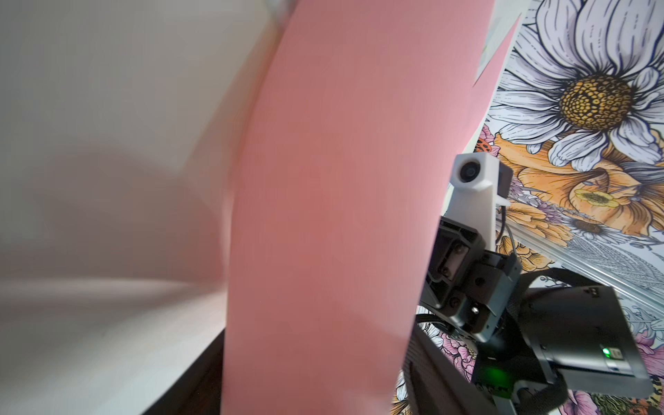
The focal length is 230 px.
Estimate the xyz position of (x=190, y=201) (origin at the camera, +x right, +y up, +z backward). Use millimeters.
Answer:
(-38, 0, -66)

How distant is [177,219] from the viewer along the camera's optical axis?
6.6 cm

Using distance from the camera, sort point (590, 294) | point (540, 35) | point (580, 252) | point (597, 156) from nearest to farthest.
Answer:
point (590, 294) → point (540, 35) → point (597, 156) → point (580, 252)

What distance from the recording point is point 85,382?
0.070m

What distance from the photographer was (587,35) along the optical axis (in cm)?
29.2

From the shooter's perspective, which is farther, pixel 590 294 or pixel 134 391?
pixel 590 294

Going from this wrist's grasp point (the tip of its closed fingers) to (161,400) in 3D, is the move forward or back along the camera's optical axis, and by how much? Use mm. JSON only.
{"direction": "back", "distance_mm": 36}

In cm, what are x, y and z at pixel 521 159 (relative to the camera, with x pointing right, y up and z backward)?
(45.0, 8.8, -53.2)

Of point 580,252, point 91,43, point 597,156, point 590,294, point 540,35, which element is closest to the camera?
point 91,43

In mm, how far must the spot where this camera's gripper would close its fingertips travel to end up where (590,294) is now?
228

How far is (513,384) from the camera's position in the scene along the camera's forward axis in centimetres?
21.4

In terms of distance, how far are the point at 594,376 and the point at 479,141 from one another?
1.593 ft

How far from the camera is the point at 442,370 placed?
67 mm

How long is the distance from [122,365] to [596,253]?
1.016 metres

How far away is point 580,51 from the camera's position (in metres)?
0.310

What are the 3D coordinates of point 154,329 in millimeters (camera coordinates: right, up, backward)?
(-59, -41, -80)

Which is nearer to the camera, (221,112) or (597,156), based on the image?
(221,112)

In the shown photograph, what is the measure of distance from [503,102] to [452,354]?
0.585 meters

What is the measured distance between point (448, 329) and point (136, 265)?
22.7 cm

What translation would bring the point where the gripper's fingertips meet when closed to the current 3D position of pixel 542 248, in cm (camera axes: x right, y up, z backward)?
(71.7, -9.7, -67.0)

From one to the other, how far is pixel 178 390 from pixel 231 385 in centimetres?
1.7

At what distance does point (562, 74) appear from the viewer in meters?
0.344

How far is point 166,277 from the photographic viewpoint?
0.073 m

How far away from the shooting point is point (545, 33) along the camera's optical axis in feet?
1.034

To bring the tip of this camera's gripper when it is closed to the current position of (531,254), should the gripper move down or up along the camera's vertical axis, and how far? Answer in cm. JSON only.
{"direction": "down", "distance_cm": 11.9}

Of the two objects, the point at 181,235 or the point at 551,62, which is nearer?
the point at 181,235

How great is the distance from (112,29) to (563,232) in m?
0.958
